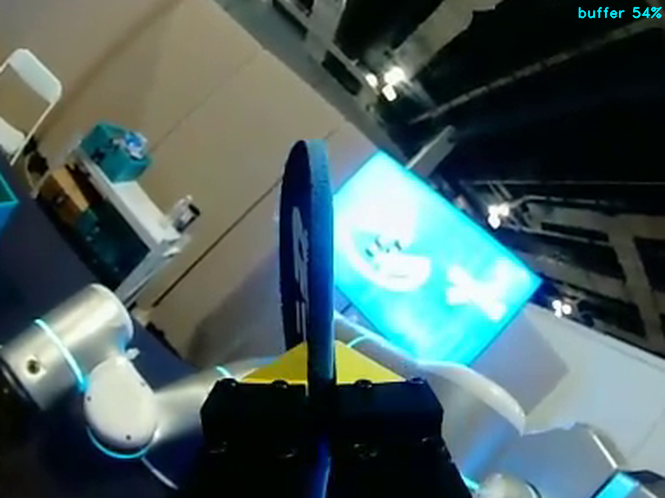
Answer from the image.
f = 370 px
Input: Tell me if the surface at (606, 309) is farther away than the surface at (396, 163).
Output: Yep.
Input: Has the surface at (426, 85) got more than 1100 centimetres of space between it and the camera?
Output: Nope.
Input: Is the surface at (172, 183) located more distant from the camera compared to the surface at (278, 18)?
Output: Nope.
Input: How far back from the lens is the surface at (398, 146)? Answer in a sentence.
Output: From where the picture was taken, the surface at (398, 146) is about 794 centimetres away.
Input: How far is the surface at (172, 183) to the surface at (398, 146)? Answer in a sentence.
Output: distance from the surface at (172, 183) to the surface at (398, 146) is roughly 664 centimetres
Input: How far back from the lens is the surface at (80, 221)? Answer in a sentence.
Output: Seen from the camera, the surface at (80, 221) lies at a depth of 151 centimetres.
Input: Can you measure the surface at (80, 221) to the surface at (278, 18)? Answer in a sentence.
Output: The straight-line distance between the surface at (80, 221) and the surface at (278, 18) is 764 centimetres.
